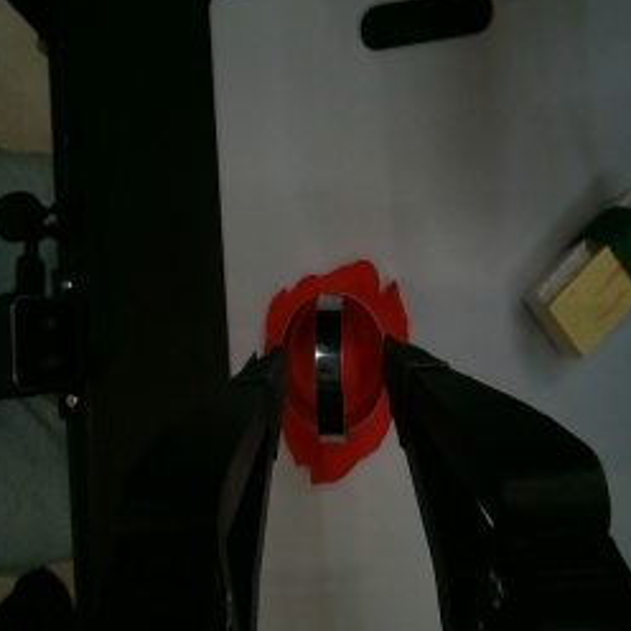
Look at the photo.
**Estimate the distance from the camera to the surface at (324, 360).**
17.4 cm

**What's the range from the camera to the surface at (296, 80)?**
25.0 cm

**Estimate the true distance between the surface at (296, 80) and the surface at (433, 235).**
11.2 cm

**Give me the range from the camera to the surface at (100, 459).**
25.6 cm

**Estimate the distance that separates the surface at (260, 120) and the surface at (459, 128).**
12.2 cm

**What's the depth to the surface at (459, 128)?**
24.0 cm

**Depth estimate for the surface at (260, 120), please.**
25.0 cm

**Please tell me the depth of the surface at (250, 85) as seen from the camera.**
25.2 cm

